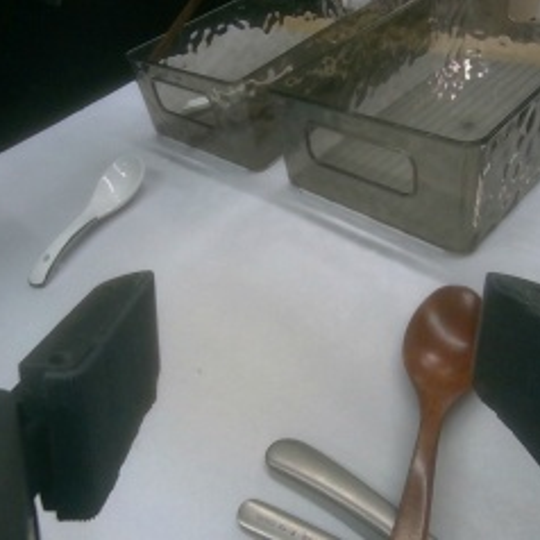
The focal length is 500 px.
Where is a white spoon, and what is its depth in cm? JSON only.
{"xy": [121, 182], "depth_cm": 40.6}
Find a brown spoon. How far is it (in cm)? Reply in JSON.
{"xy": [441, 330], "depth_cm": 23.4}
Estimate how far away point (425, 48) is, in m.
0.43
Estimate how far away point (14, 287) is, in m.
0.36
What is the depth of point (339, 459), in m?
0.22
